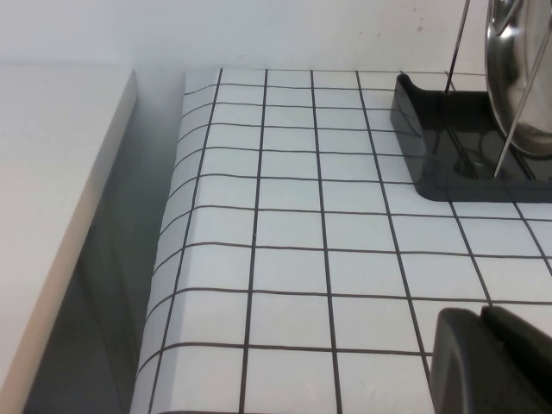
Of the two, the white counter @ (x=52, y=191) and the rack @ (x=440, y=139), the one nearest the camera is the white counter.
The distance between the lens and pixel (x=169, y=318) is 31.5 cm.
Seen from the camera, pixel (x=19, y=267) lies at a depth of 33.5 cm.
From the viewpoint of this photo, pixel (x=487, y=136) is 50.4 cm away.
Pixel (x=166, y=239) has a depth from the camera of 37.9 cm.
